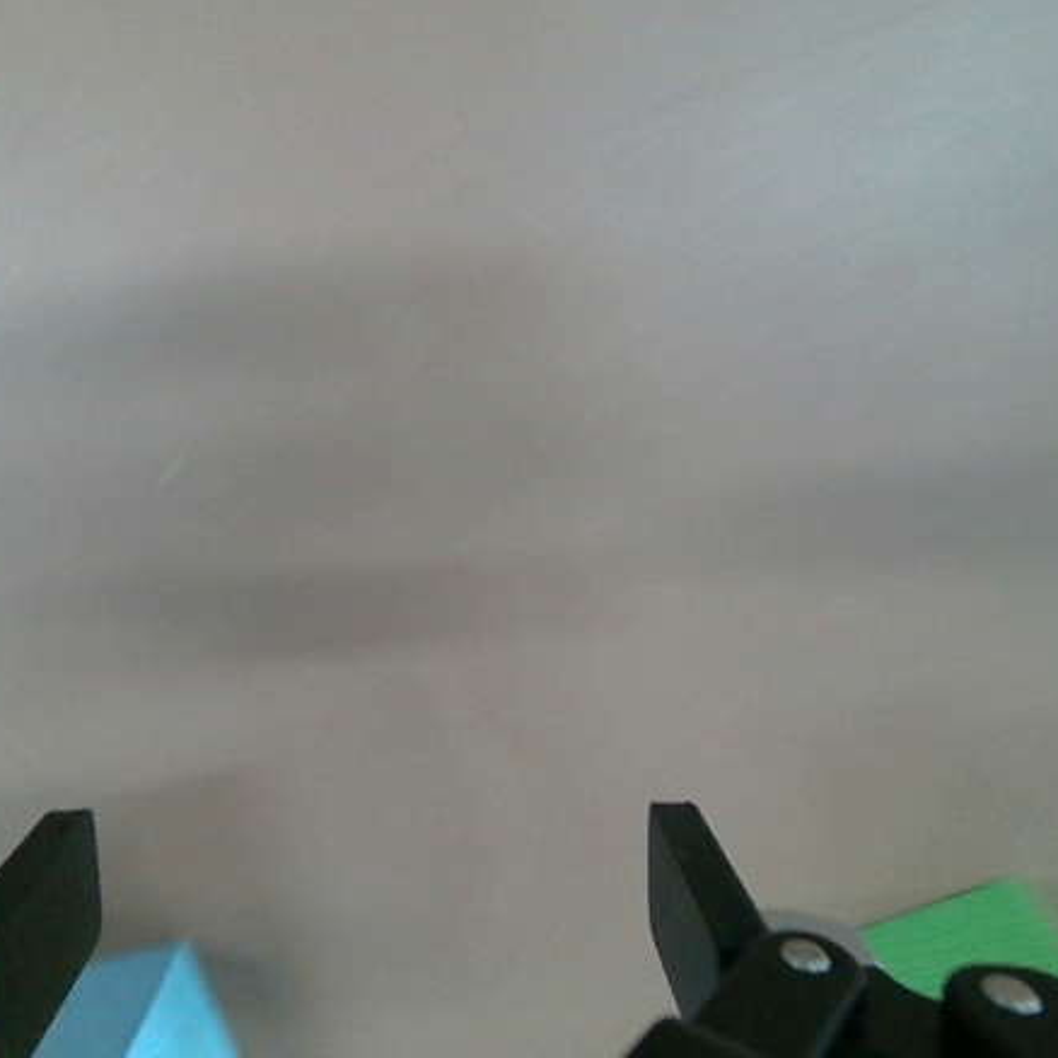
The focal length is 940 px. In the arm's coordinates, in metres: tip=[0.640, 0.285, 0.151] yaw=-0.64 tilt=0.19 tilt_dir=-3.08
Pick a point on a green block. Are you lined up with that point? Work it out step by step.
Green block: pixel (984, 928)
Going straight down, the gripper lands at: (463, 557)
Offset right in the picture: about 0.174 m
Offset up in the picture: about -0.121 m
Picture right, in the arm's axes = (cos(yaw), sin(yaw)) = (cos(-0.64), sin(-0.64)) = (0.802, -0.597)
Picture up, in the arm's axes = (-sin(yaw), cos(yaw)) = (0.597, 0.802)
Move = offset right * picture right + offset up * picture up = 0.174 * (0.802, -0.597) + (-0.121) * (0.597, 0.802) = (0.067, -0.201) m
New position = tip + move = (0.640, 0.285) + (0.067, -0.201) = (0.707, 0.084) m
Length of the move = sqrt(0.067^2 + (-0.201)^2) = 0.212 m
Lined up (within 0.02 m)? 0.212 >= 0.02, so no
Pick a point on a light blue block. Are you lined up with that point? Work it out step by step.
Light blue block: pixel (138, 1006)
Going straight down, the gripper lands at: (463, 557)
Offset right in the picture: about -0.117 m
Offset up in the picture: about -0.167 m
Picture right, in the arm's axes = (cos(yaw), sin(yaw)) = (cos(-0.64), sin(-0.64)) = (0.802, -0.597)
Picture up, in the arm's axes = (-sin(yaw), cos(yaw)) = (0.597, 0.802)
Move = offset right * picture right + offset up * picture up = -0.117 * (0.802, -0.597) + (-0.167) * (0.597, 0.802) = (-0.194, -0.064) m
New position = tip + move = (0.640, 0.285) + (-0.194, -0.064) = (0.446, 0.221) m
Length of the move = sqrt((-0.194)^2 + (-0.064)^2) = 0.204 m
Lined up (within 0.02 m)? 0.204 >= 0.02, so no
